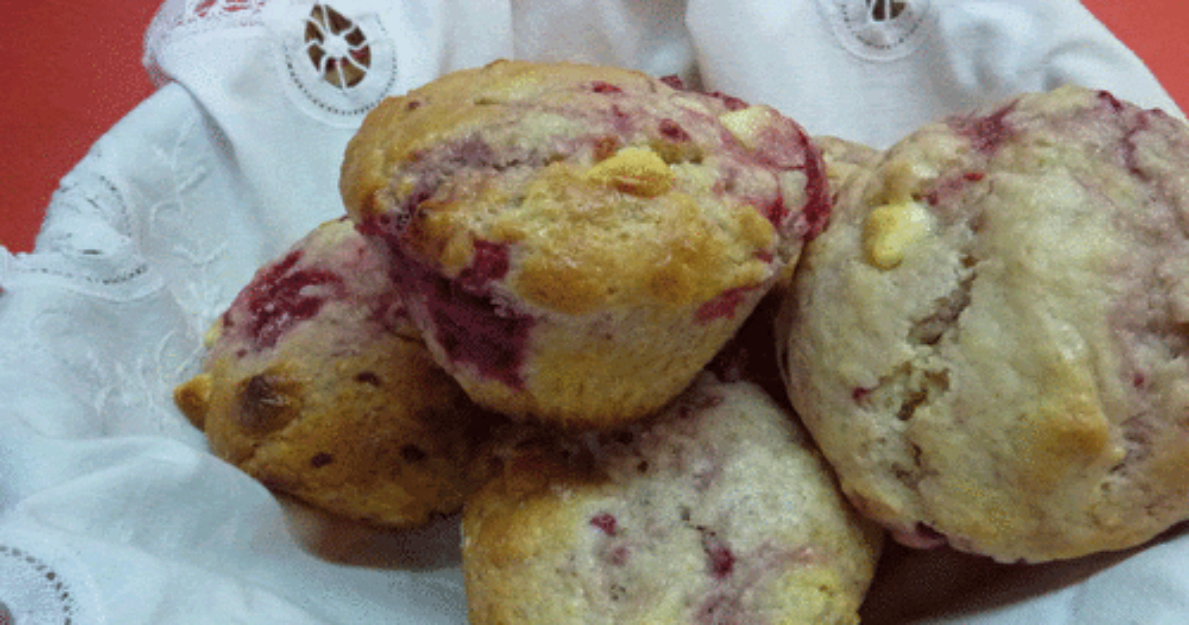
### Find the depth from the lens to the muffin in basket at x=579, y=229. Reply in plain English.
The depth is 7.5 inches.

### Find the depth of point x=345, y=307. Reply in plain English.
The depth is 9.8 inches.

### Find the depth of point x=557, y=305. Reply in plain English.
The depth is 7.5 inches.

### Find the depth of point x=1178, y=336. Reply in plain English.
The depth is 7.6 inches.

